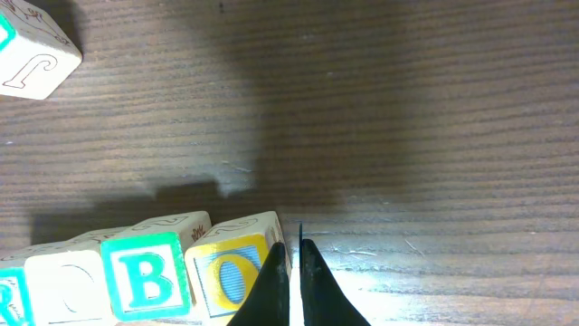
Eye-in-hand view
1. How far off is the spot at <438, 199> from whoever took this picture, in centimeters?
Roughly 12.0 cm.
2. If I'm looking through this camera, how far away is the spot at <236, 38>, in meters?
Looks like 0.123 m.
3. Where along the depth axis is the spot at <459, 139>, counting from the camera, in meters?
Approximately 0.118 m.
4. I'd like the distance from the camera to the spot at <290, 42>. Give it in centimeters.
Roughly 12.1 cm from the viewpoint.
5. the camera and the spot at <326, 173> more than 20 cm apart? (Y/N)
N.
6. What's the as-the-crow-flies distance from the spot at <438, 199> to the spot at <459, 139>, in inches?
Just about 1.0 in.
